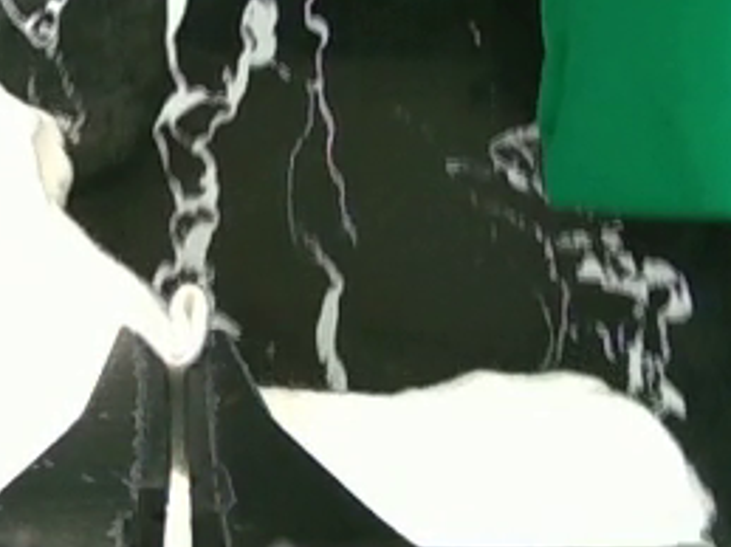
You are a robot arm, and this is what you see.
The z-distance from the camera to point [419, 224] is 0.336m.
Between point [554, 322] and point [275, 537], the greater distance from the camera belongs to point [554, 322].
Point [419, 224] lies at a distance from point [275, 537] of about 0.258m.
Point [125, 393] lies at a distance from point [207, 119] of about 0.235m.
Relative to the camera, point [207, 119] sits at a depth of 0.341m.
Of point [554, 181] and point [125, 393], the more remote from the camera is point [554, 181].
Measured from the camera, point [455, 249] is 0.336m away.
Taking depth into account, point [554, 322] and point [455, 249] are 0.035m apart.
